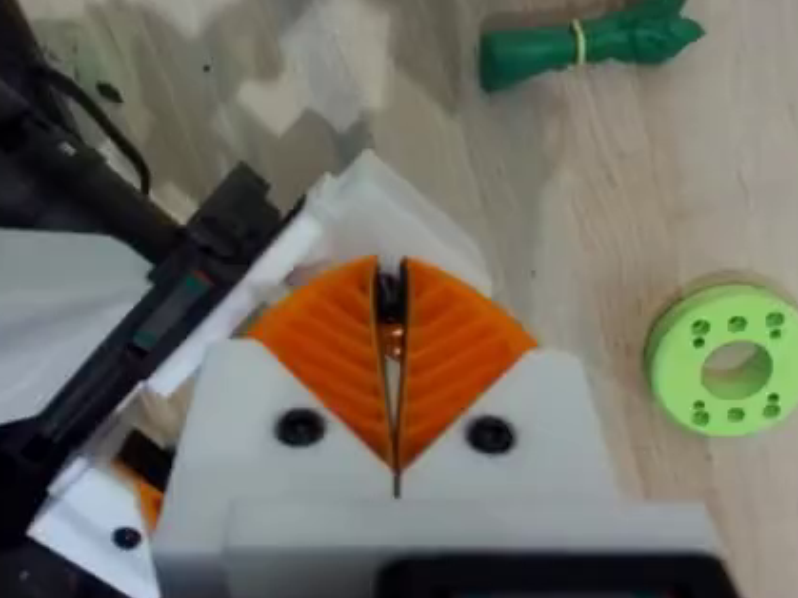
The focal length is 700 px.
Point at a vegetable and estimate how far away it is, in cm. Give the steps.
Pixel: (589, 42)
Opposite edges: (478, 69), (689, 19)
Apparent size = √((689 - 478)² + (69 - 19)²) = 217 px
True size ≈ 9.6 cm
Depth = focal length · true size / apparent size = 700 · 9.6 / 217 = 31.0 cm
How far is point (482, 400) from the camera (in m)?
0.130
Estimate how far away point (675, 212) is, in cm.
37.3
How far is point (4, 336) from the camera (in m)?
0.159
